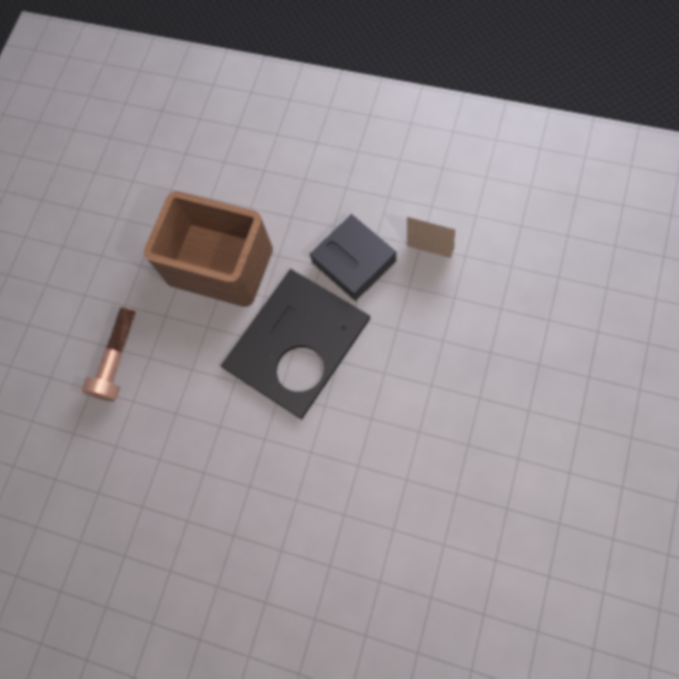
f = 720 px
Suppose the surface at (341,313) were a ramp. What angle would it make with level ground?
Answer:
0 deg
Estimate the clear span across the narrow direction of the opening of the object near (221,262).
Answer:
69 mm
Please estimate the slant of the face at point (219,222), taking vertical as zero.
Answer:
0 deg
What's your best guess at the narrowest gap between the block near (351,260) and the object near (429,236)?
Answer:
21 mm
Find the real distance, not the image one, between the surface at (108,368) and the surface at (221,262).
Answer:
173 mm
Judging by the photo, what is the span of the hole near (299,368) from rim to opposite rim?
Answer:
52 mm
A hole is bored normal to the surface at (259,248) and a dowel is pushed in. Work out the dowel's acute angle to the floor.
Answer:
1 deg
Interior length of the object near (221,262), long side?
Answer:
95 mm
